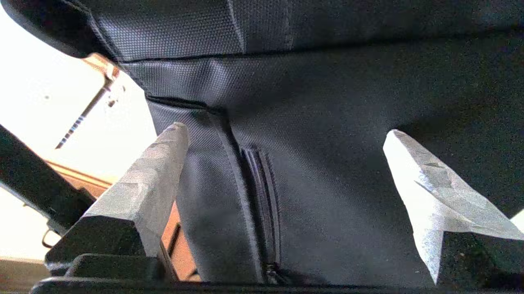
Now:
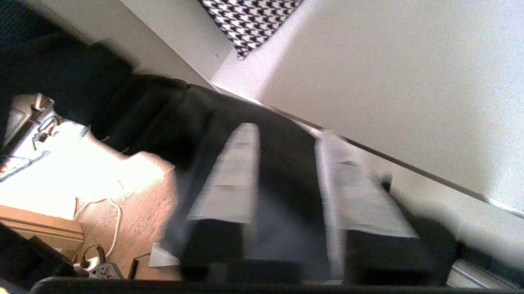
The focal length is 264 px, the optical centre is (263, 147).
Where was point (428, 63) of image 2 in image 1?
out of view
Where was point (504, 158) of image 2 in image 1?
out of view
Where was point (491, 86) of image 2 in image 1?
out of view
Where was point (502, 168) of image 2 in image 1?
out of view
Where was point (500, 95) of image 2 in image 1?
out of view
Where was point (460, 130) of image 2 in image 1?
out of view
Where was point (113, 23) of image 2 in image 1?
out of view
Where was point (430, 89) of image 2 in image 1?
out of view
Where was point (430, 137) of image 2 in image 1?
out of view
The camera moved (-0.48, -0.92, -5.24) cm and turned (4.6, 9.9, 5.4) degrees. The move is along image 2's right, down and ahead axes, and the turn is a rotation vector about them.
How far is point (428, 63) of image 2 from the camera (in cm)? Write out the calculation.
Same point in image 1: out of view, so can't triangulate
Depth by eye ~ 32.2 cm
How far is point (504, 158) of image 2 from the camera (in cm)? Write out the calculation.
Same point in image 1: out of view, so can't triangulate
Depth by eye ~ 24.6 cm
